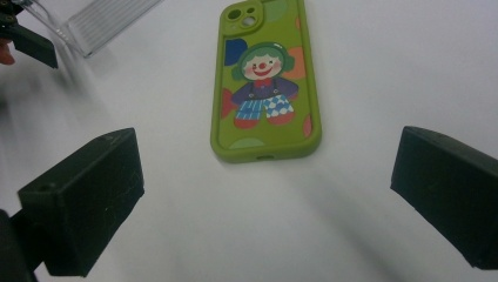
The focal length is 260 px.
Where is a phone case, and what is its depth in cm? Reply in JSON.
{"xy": [264, 122], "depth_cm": 17.4}
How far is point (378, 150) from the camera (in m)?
0.156
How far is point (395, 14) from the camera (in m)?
0.196
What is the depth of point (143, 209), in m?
0.184
